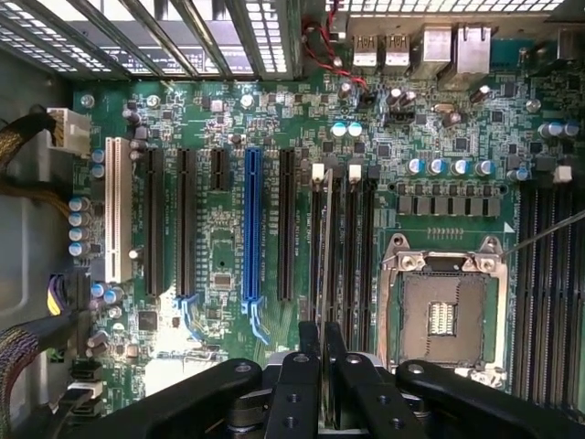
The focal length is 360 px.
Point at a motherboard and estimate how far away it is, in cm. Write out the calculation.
Position in the image: (277, 205)
Edges: (73, 239), (519, 214)
Size in pixels = sqrt((519 - 73)**2 + (239 - 214)**2) = 447 px
Actual size ~ 26.9 cm
Depth = focal length * actual size / size in pixels = 360 * 26.9 / 447 = 21.7 cm
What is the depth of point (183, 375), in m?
0.22
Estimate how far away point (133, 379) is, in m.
0.23
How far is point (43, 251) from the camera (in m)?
0.21
